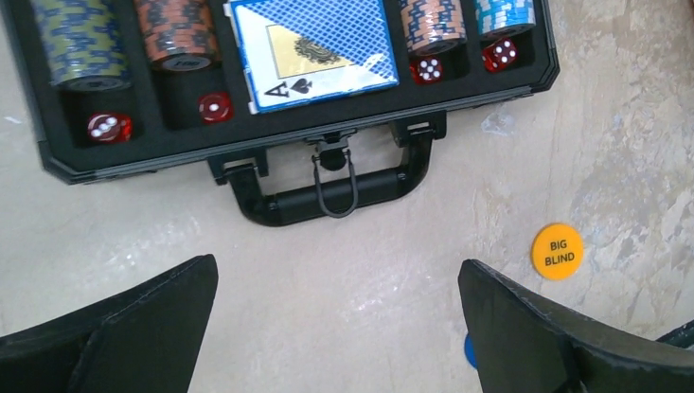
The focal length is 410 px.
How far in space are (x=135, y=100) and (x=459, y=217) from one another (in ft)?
0.812

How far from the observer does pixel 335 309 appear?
32.0 cm

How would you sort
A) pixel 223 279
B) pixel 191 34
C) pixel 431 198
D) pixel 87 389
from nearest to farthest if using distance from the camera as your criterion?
pixel 87 389 → pixel 191 34 → pixel 223 279 → pixel 431 198

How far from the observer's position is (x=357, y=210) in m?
0.318

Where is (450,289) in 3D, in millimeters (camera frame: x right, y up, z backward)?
(85, -77, -335)

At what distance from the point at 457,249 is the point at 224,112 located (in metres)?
0.208

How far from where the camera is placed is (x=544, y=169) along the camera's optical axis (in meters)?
0.343

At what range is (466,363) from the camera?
1.119 ft

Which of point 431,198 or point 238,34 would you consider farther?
point 431,198

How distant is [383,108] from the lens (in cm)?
26.2

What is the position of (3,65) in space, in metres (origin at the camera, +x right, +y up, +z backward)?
(-0.227, 0.086, -0.273)

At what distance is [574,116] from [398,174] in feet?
0.569

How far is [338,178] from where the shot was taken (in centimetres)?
30.3

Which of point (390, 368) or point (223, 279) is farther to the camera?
point (390, 368)

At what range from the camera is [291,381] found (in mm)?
317

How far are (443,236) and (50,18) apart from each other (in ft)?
0.951

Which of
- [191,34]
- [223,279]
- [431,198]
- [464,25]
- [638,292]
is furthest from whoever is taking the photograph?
[638,292]

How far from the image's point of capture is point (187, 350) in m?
0.123

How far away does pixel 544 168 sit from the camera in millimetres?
343

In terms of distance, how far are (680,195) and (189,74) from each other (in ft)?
1.408

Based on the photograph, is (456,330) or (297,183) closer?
(297,183)

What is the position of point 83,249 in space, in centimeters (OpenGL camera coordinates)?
(-18.4, -3.7, -28.7)

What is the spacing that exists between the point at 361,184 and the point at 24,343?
23.2 centimetres
